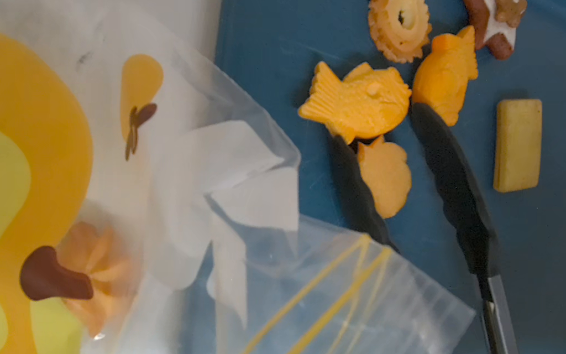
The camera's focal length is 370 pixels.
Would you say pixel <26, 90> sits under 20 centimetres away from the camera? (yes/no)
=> Yes
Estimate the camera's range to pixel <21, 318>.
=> It's 12.3 centimetres away.
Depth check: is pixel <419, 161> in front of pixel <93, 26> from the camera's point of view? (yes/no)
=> No
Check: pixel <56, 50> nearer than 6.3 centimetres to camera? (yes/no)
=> No
